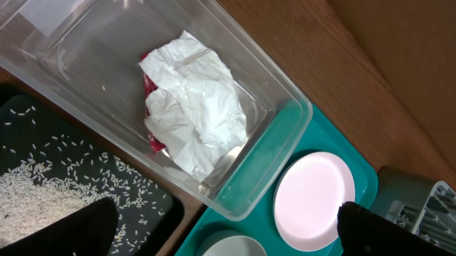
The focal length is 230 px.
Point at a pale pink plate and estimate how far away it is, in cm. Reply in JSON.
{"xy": [315, 187], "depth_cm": 44.5}
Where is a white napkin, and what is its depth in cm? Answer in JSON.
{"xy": [195, 121], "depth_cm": 30.5}
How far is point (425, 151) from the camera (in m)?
0.572
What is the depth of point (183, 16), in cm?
33.3
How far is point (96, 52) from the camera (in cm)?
30.4
